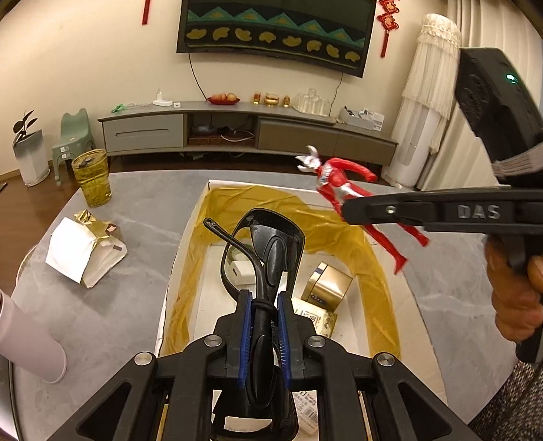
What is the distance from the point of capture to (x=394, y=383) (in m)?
0.050

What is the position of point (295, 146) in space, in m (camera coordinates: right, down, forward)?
(0.171, -0.521, 1.550)

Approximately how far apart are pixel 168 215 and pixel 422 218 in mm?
423

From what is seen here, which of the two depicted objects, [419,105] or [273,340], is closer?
[273,340]

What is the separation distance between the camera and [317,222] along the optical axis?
13.62 inches

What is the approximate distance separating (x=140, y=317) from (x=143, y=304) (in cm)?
2.1

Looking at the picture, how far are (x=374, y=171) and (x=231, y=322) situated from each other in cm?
219.3

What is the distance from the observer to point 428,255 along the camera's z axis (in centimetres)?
44.2

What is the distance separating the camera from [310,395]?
178 millimetres

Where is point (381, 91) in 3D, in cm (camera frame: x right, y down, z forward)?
(101.9, -120.5, 168.1)

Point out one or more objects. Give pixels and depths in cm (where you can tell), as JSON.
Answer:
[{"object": "torn gold-and-white package", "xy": [82, 246], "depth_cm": 24.5}, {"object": "gold carton", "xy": [326, 287], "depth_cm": 27.6}, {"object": "yellow glass jar", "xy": [91, 178]}, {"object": "grey tabletop", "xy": [134, 216], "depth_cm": 39.6}, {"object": "open box", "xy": [182, 261], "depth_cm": 20.4}, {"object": "white flask", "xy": [15, 320]}]

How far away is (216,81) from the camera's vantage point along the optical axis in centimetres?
145.9

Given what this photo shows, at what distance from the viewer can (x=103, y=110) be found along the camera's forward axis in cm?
131.9

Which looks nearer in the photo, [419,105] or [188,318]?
[188,318]

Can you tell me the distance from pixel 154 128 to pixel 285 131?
2.883 feet

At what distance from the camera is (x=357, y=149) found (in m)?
1.633

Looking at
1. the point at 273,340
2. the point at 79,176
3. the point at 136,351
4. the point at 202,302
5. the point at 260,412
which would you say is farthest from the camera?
the point at 79,176

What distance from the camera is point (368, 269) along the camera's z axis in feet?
0.913
